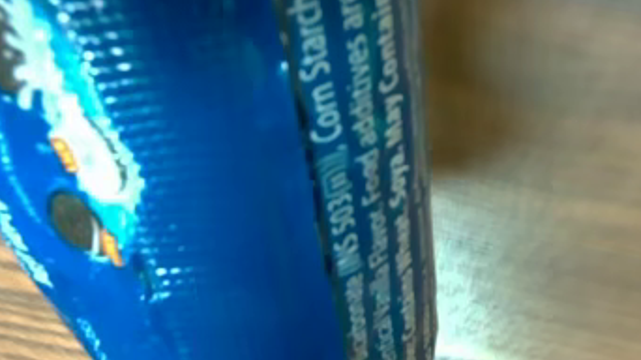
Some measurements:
the point at (565, 332) camera depth:
16.6 cm
measured depth of the point at (491, 321):
17.0 cm
depth of the point at (593, 257):
15.6 cm
distance from camera to the point at (435, 79):
15.0 cm
the point at (602, 175) range from camera:
14.8 cm
depth reading for the point at (448, 177):
15.8 cm
estimated depth of the point at (638, 164):
14.5 cm
